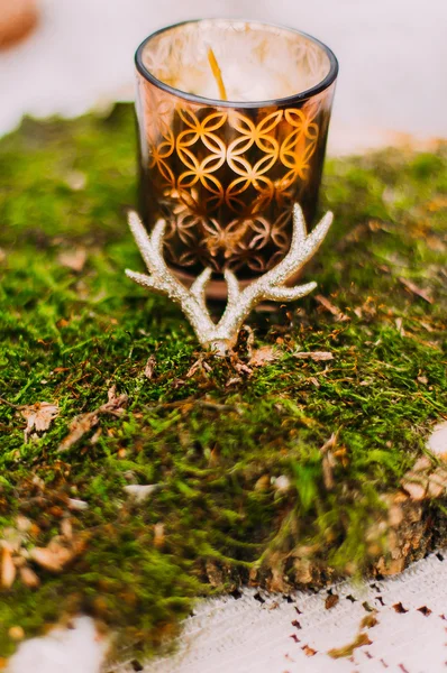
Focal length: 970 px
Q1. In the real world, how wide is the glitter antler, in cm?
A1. 5.7 centimeters.

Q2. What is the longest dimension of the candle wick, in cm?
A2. 1.9 centimeters.

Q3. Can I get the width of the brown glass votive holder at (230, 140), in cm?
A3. 6.0 centimeters.

